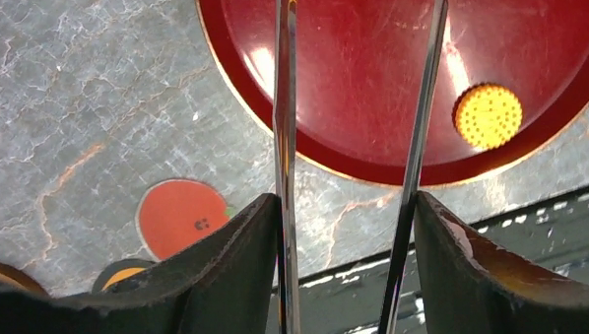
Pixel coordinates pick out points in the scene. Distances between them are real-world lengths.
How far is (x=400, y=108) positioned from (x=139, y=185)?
21.9 centimetres

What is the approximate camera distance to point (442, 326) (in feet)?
0.329

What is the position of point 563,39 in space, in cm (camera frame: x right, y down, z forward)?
(19.6, -9.2, 28.3)

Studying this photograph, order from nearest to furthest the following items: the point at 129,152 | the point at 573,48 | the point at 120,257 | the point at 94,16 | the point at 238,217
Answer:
the point at 238,217 → the point at 573,48 → the point at 94,16 → the point at 129,152 → the point at 120,257

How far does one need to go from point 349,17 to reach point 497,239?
22.0 cm

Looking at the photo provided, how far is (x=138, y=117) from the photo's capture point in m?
0.347

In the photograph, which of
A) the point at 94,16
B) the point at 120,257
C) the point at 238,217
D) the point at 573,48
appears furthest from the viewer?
the point at 120,257

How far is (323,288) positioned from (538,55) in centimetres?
25.7

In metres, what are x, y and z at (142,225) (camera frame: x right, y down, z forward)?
(-0.125, 0.048, 0.377)

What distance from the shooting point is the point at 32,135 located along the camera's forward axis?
36.2 cm

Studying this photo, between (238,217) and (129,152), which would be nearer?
(238,217)

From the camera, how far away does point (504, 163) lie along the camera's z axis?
0.976ft

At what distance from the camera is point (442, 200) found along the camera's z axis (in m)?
0.338

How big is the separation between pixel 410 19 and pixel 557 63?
0.379ft

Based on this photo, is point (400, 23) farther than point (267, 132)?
No

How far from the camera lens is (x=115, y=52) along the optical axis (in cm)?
33.2

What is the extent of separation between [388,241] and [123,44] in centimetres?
25.8

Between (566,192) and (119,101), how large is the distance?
0.364 m

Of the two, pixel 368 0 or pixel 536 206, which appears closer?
pixel 368 0

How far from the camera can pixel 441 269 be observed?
0.100 meters

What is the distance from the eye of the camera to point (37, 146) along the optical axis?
0.365m

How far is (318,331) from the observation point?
39.0cm

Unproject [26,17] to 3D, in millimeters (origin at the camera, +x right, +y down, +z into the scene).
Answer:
(-194, -110, 332)
